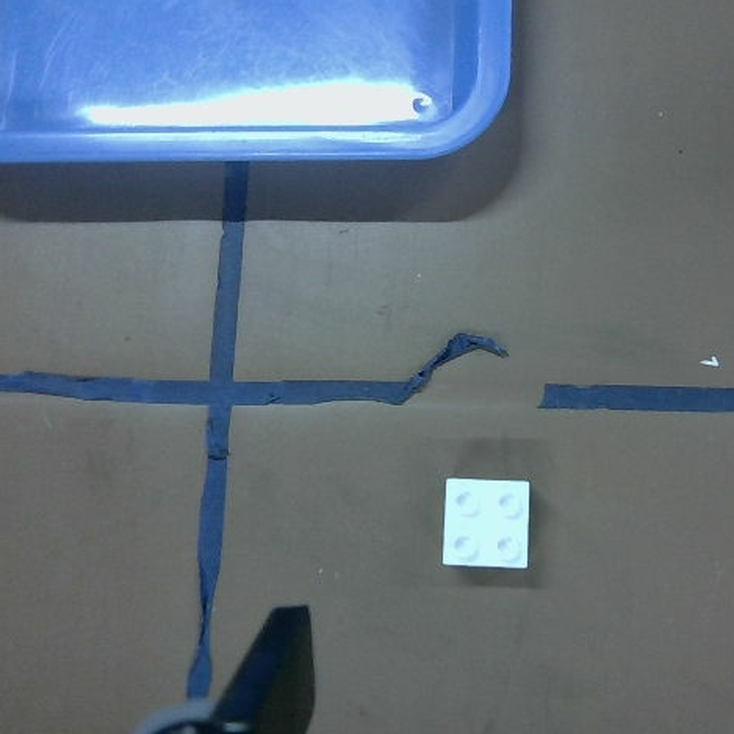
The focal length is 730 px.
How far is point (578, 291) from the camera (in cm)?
30.3
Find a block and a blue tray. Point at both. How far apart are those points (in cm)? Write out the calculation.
Block: at (484, 507), depth ≈ 27.4 cm
Blue tray: at (88, 69), depth ≈ 32.9 cm
Offset across the image ≈ 25.9 cm
Depth offset = 32.9 - 27.4 = 5.5 cm
Distance = sqrt(offset across the image^2 + depth offset^2) = sqrt(25.9^2 + 5.5^2) = 26.5 cm
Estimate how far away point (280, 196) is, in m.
0.316
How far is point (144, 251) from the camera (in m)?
0.315
